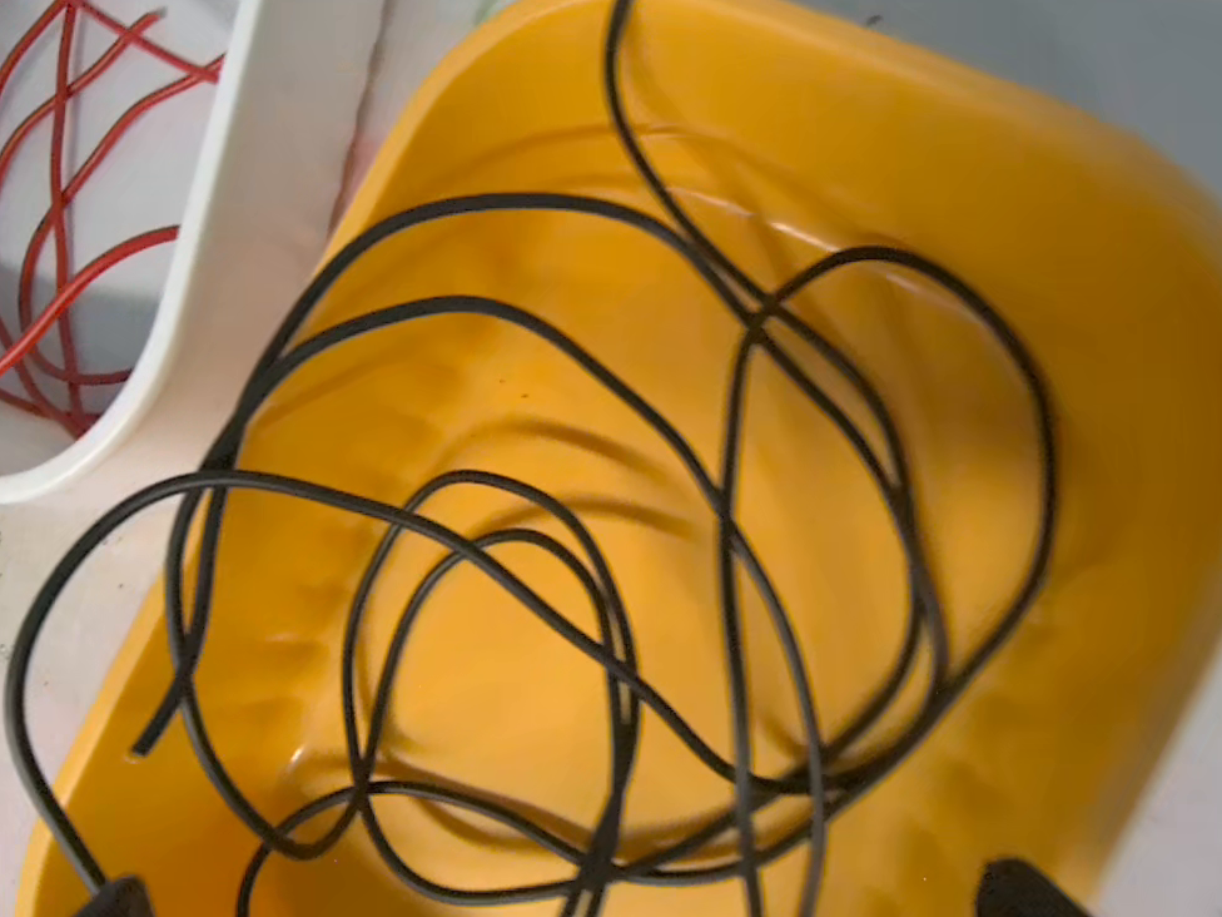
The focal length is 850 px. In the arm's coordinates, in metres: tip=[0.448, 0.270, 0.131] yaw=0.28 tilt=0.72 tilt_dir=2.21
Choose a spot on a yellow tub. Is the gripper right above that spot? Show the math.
Yellow tub: at (824, 139)
Spot straight below the gripper: (686, 752)
Error right in the picture ≈ 0.038 m
Error up in the picture ≈ 0.120 m
Picture right, in the arm's axes = (cos(yaw), sin(yaw)) = (cos(0.28), sin(0.28)) = (0.961, 0.276)
Picture up, in the arm's axes = (-sin(yaw), cos(yaw)) = (-0.276, 0.961)
Move = error right * picture right + error up * picture up = 0.038 * (0.961, 0.276) + 0.120 * (-0.276, 0.961) = (0.003, 0.126) m
Target = tip + move = (0.448, 0.270) + (0.003, 0.126) = (0.451, 0.396) m
Distance to move = sqrt(0.003^2 + 0.126^2) = 0.126 m
Lined up (within 0.02 m)? 0.126 >= 0.02, so no
